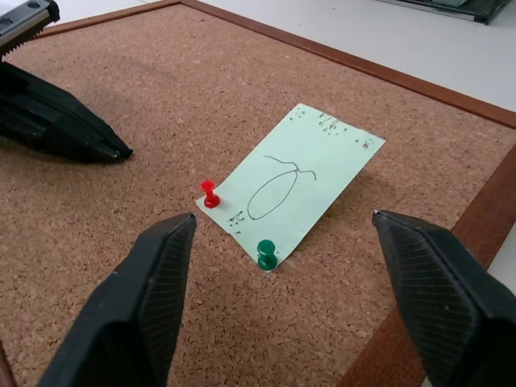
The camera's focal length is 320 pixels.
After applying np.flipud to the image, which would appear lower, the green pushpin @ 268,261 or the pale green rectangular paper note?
the pale green rectangular paper note
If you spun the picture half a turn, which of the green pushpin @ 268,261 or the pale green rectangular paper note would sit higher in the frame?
the green pushpin
